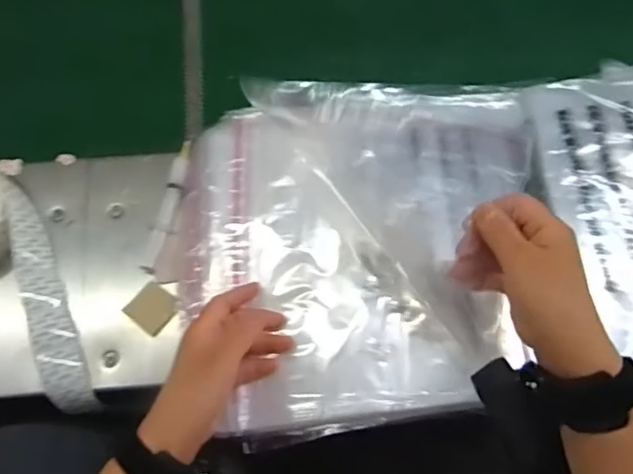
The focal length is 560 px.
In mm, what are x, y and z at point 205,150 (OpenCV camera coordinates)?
(-110, -85, 540)

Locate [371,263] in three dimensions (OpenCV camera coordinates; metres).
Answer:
(0.048, 0.024, 0.496)

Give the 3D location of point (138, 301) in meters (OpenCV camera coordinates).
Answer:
(-0.169, 0.061, 0.516)

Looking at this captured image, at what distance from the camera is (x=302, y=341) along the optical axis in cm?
46.7

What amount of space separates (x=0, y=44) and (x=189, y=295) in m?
0.523

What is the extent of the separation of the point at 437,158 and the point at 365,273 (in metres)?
0.131

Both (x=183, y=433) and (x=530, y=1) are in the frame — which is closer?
(x=183, y=433)

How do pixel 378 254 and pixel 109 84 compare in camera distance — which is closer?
pixel 378 254

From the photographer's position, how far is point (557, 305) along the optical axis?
14.57 inches

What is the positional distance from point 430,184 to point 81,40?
52.9 centimetres

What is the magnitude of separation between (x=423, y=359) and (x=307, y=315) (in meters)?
0.102

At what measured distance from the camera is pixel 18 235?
515 millimetres

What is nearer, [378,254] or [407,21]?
[378,254]

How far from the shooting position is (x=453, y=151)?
0.528m

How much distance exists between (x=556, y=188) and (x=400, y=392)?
0.223 metres

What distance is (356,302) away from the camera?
1.585 feet

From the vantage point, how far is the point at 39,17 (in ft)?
2.414

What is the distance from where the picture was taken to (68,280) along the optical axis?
53.3 centimetres

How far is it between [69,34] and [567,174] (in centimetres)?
63.6

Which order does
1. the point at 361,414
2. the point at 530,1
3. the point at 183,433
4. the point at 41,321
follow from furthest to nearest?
the point at 530,1, the point at 41,321, the point at 361,414, the point at 183,433

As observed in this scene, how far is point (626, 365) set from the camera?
373 mm

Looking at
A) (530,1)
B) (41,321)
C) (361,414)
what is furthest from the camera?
(530,1)

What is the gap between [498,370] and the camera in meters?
0.397
